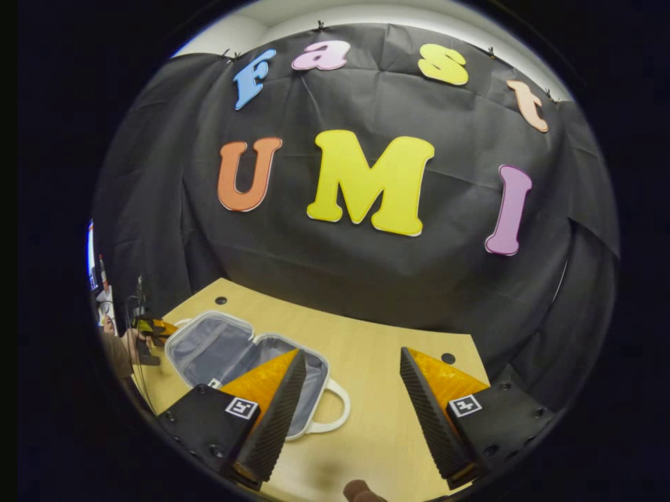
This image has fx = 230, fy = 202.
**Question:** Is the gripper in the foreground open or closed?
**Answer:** The gripper is open, with a wide gap between its two jaws.

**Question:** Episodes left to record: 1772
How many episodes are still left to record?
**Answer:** 1772 episodes

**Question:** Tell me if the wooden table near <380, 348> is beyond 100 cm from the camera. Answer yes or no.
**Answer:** No

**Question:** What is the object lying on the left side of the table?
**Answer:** It is a small, white, open suitcase with a grey lining.

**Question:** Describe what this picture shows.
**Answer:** A fisheye view shows an open gripper with black and orange jaws above a light wooden table holding an open white case, with colourful letters reading "Fast UMI" on a black curtain behind.

